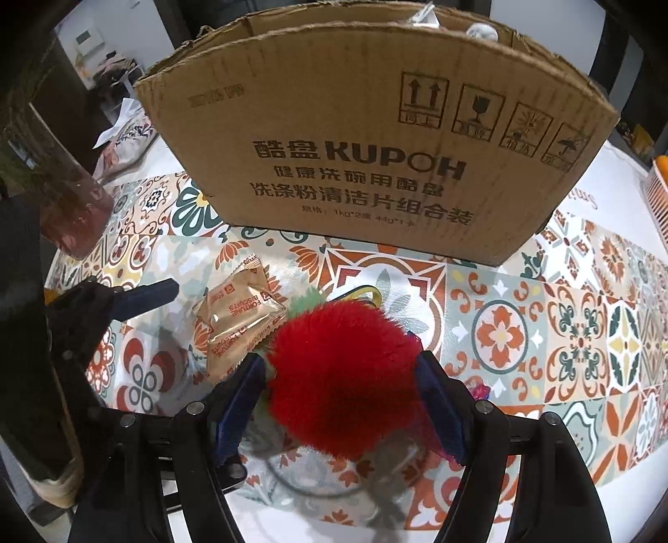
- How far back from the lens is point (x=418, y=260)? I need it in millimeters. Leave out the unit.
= 184
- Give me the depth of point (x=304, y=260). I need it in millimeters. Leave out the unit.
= 193
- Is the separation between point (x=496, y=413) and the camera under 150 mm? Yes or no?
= yes
